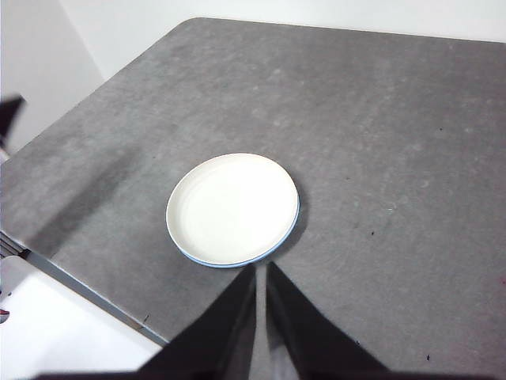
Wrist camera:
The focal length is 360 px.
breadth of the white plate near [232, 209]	20.1 cm
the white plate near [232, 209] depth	55.1 cm
